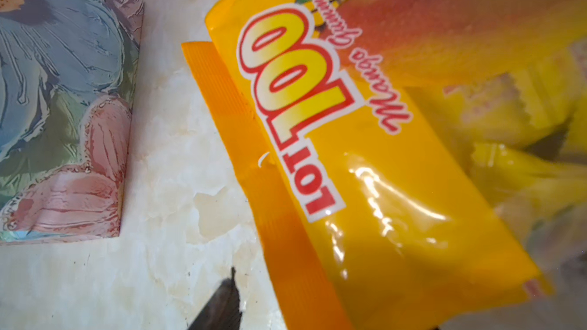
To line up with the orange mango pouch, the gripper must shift right.
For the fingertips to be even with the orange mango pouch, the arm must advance 1.0 in.
